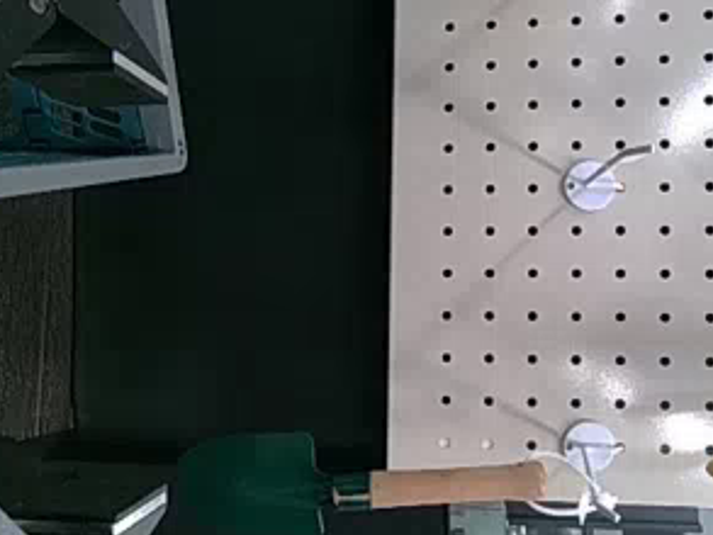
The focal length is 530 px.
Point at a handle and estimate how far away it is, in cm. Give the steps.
Position in the image: (495, 482)
Edge pixels: (370, 490), (545, 480)
Apparent span = √((545 - 370)² + (490 - 480)²) = 175 px
True span ≈ 8.8 cm
Depth = focal length · true span / apparent span = 530 · 8.8 / 175 = 26.7 cm
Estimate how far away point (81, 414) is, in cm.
40.6
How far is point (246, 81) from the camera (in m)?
0.403
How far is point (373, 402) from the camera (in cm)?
38.7
